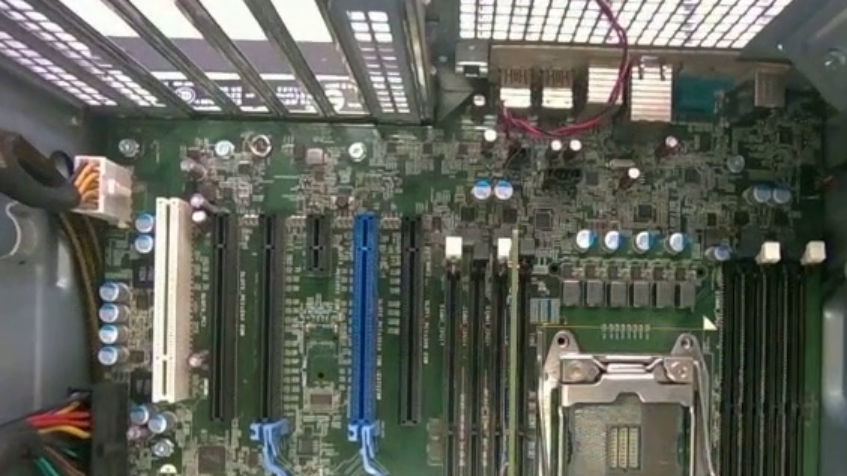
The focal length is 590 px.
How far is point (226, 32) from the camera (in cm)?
18.5
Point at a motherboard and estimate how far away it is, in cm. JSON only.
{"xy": [395, 340], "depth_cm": 26.3}
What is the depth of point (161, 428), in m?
0.25
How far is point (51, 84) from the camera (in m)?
0.23
